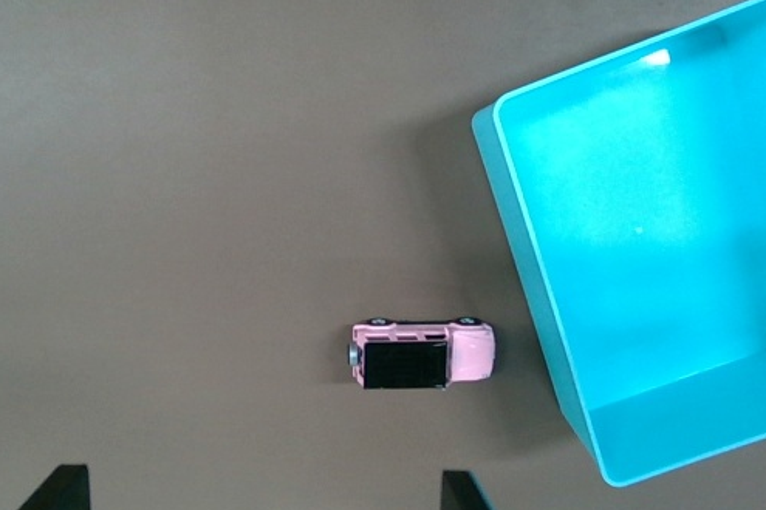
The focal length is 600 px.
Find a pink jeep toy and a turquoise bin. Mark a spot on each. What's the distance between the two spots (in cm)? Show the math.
Pink jeep toy: pixel (421, 353), depth ~ 50.4 cm
Turquoise bin: pixel (533, 278), depth ~ 47.5 cm
Gap across the image ~ 10.5 cm
Depth gap = 50.4 - 47.5 = 2.9 cm
Total distance = sqrt(gap across the image**2 + depth gap**2) = sqrt(10.5**2 + 2.9**2) = 10.9 cm
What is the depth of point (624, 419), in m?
0.522
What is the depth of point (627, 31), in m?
0.496
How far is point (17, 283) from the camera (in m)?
0.535
